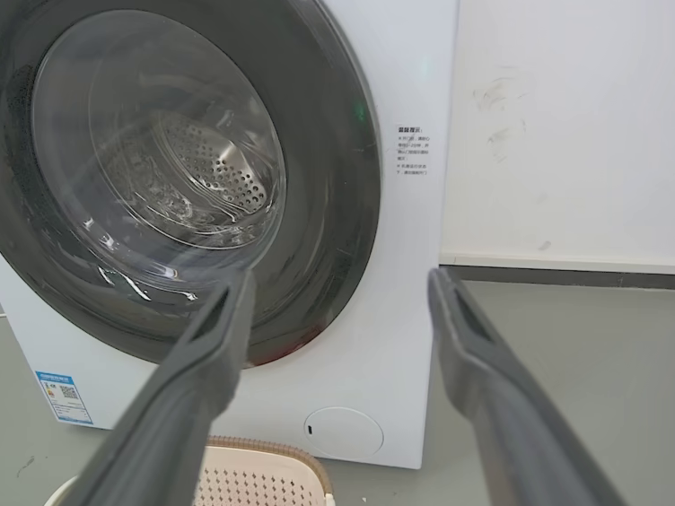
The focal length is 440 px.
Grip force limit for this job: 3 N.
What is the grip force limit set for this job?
3 N

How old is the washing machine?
I can't tell its age from this photo.

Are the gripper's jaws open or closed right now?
The gripper is open, with a wide gap between its fingers.

Which is further off, point (572,252) or point (225,62)?
Point (572,252).

Between point (577,385) and point (190,376), which is at greater depth?
Point (577,385).

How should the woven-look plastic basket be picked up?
Gently, by its rim

In this picture, how far from the camera is point (499,274)? No need to be exact.
Approx. 113 cm.

quick check: point (119,141) or the door at (336,118) closer to cam?
The door at (336,118).

